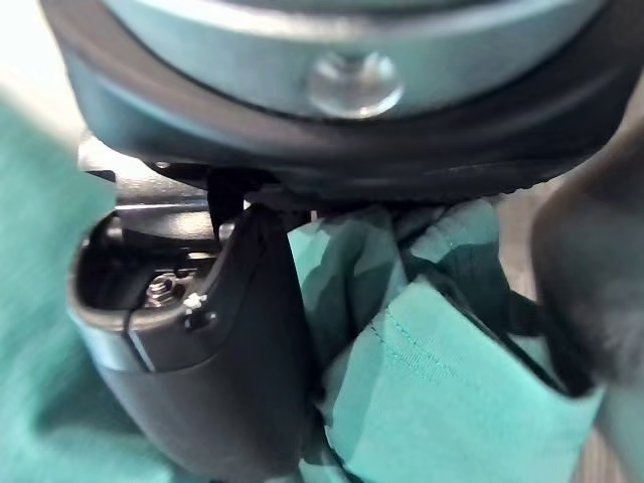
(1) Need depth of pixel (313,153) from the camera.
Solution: ~5.2 centimeters
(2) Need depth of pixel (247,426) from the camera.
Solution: ~6.3 centimeters
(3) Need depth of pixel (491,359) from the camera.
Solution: ~7.5 centimeters
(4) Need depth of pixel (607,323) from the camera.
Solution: ~8.1 centimeters
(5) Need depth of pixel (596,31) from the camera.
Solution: ~4.4 centimeters
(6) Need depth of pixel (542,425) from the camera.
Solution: ~7.4 centimeters
